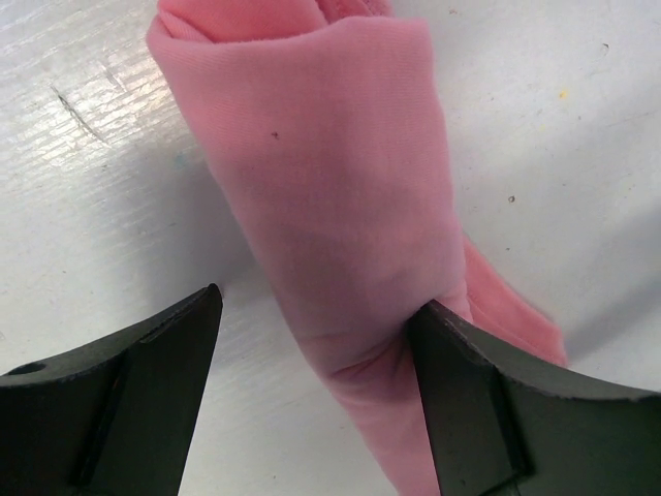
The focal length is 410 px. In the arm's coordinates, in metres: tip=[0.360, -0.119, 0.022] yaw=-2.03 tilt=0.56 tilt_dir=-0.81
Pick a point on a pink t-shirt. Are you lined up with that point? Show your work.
Pink t-shirt: at (331, 187)
Spot straight below the gripper: (312, 298)
Offset right in the image ≈ 0.004 m
Offset up in the image ≈ 0.044 m
Image right, in the arm's axes = (cos(yaw), sin(yaw)) = (cos(-2.03), sin(-2.03)) = (-0.443, -0.896)
Image up, in the arm's axes = (-sin(yaw), cos(yaw)) = (0.896, -0.443)
Move = offset right × image right + offset up × image up = 0.004 × (-0.443, -0.896) + 0.044 × (0.896, -0.443) = (0.038, -0.023) m
New position = tip + move = (0.360, -0.119) + (0.038, -0.023) = (0.398, -0.142) m
Length of the move = √(0.038² + (-0.023)²) = 0.044 m
Lined up (within 0.02 m)? 0.044 ≥ 0.02, so no
